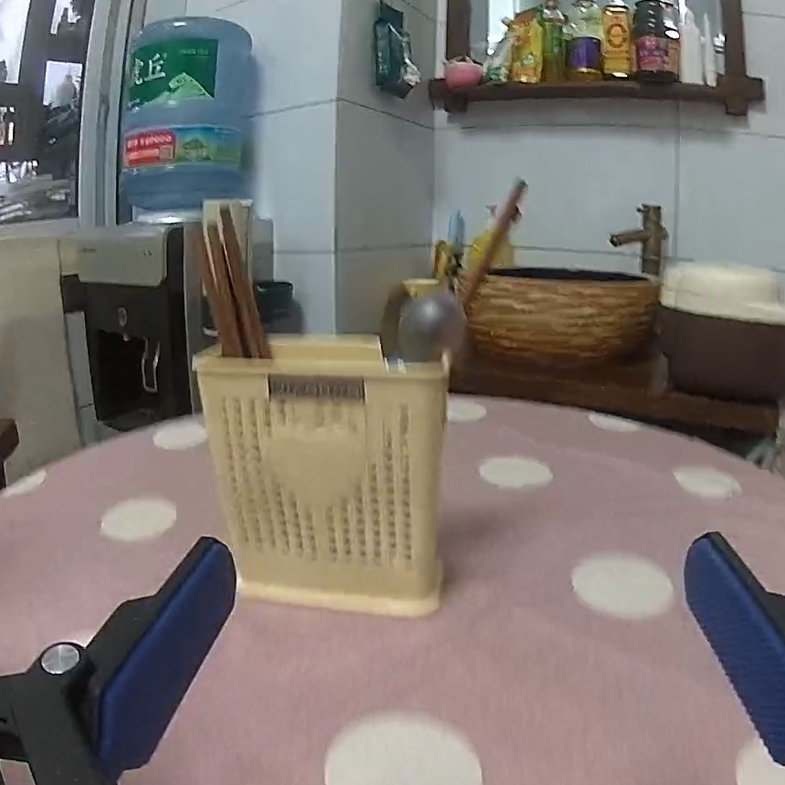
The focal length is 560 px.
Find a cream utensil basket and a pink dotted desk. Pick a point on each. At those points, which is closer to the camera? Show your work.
Cream utensil basket: at (329, 484), depth ≈ 30.2 cm
Pink dotted desk: at (406, 776), depth ≈ 20.4 cm
Comparison: 20.4 < 30.2
Closer: pink dotted desk
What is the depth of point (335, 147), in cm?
99.3
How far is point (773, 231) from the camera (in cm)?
106.5
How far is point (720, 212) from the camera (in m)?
1.105
